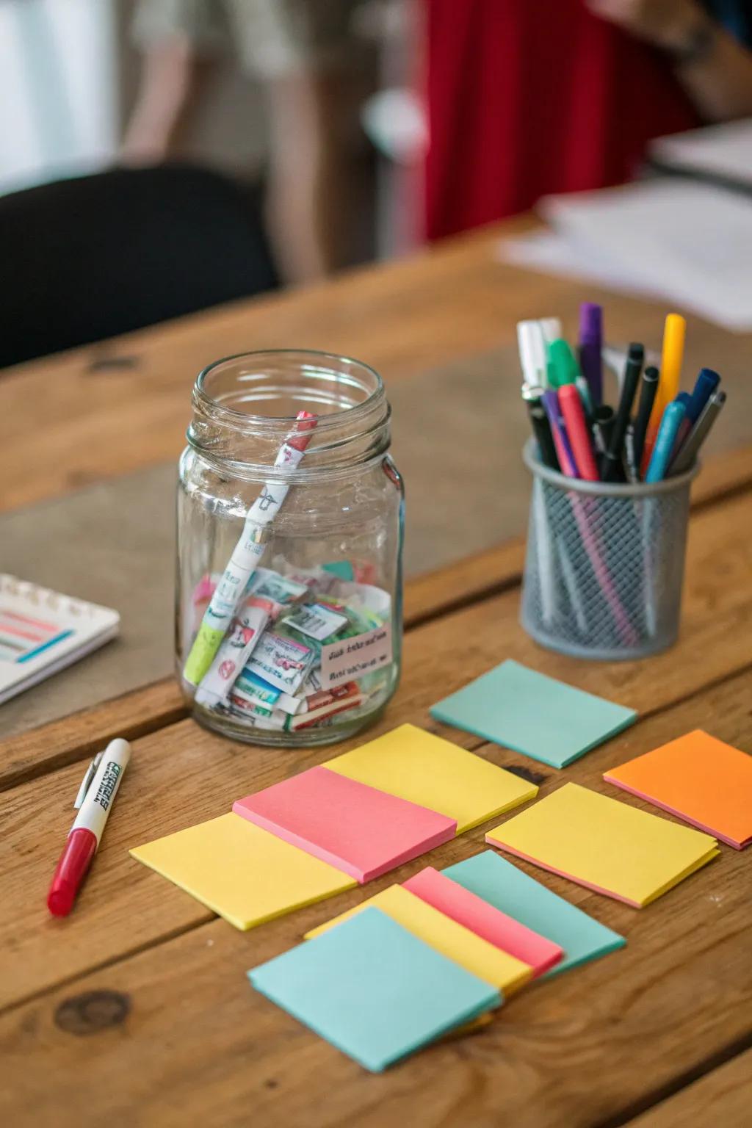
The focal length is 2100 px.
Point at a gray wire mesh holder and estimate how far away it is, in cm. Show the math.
Pixel: (604, 563)
Endpoints: (601, 482), (606, 660)
Apparent span = sqrt((606 - 601)^2 + (660 - 482)^2) = 178 px
Physical span: about 8.5 cm
Distance from the camera = focal length * physical span / apparent span = 2100 * 8.5 / 178 = 100.3 cm
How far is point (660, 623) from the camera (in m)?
1.012
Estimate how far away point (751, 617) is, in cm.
105.6
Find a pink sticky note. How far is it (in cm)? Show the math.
Pixel: (345, 821)
Endpoints: (237, 801), (444, 841)
Apparent span = sqrt((444 - 237)^2 + (841 - 801)^2) = 211 px
Physical span: about 8.8 cm
Distance from the camera = focal length * physical span / apparent span = 2100 * 8.8 / 211 = 87.6 cm
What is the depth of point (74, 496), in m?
1.200
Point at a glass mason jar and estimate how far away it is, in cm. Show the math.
Pixel: (288, 549)
Endpoints: (288, 746), (291, 349)
Apparent span = sqrt((291 - 288)^2 + (746 - 349)^2) = 397 px
Physical span: about 17.6 cm
Distance from the camera = focal length * physical span / apparent span = 2100 * 17.6 / 397 = 93.1 cm
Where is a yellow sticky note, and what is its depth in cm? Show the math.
Pixel: (606, 844)
Endpoints: (490, 830), (709, 860)
Apparent span = sqrt((709 - 490)^2 + (860 - 830)^2) = 221 px
Physical span: about 9.1 cm
Distance from the camera = focal length * physical span / apparent span = 2100 * 9.1 / 221 = 86.5 cm
